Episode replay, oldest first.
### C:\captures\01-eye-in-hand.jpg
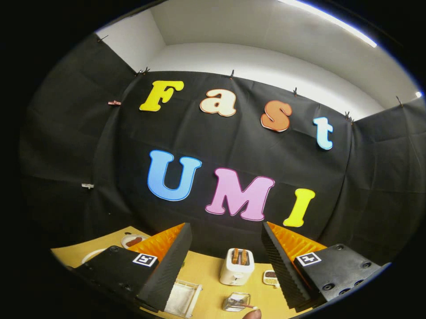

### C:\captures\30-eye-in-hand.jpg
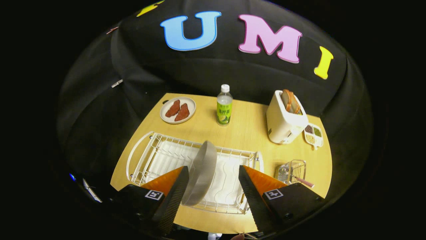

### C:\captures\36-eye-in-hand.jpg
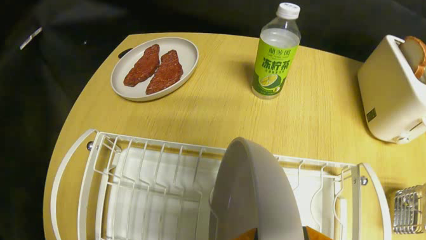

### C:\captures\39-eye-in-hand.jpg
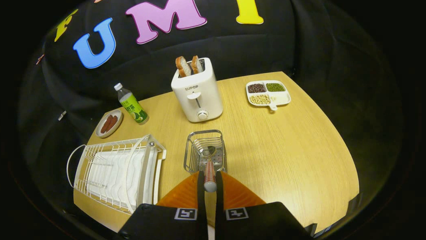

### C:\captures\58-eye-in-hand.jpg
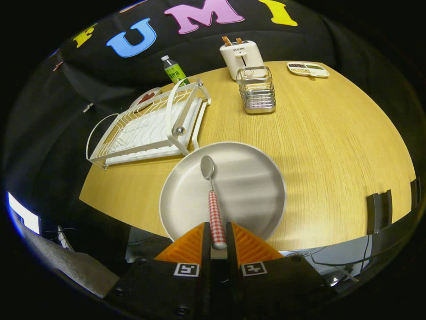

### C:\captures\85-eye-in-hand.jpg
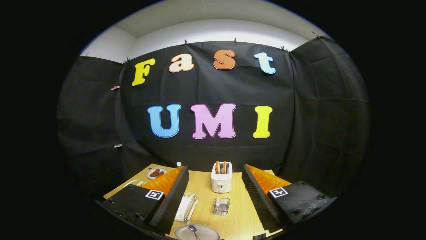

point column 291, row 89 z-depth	79.9 cm.
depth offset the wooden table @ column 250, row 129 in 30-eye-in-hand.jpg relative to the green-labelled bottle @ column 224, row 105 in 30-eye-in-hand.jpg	8.6 cm.
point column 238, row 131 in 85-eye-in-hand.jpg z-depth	84.9 cm.
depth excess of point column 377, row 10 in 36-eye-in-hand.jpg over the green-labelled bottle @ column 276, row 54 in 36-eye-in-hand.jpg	6.6 cm.
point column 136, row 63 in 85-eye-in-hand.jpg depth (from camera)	78.2 cm.
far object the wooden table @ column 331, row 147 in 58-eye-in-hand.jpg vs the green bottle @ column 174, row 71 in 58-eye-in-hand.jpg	The green bottle.
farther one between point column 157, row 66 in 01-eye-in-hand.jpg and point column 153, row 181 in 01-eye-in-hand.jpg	Point column 157, row 66 in 01-eye-in-hand.jpg.
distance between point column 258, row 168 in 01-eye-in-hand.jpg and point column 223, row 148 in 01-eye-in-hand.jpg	23.9 cm.
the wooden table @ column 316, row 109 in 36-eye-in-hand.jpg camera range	37.1 cm.
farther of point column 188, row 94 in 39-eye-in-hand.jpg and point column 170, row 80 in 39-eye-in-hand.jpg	Point column 170, row 80 in 39-eye-in-hand.jpg.
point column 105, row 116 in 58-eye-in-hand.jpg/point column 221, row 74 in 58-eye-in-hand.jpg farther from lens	Point column 105, row 116 in 58-eye-in-hand.jpg.
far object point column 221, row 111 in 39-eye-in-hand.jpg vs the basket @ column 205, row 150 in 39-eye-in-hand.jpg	Point column 221, row 111 in 39-eye-in-hand.jpg.
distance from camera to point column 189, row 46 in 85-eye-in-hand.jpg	77.2 cm.
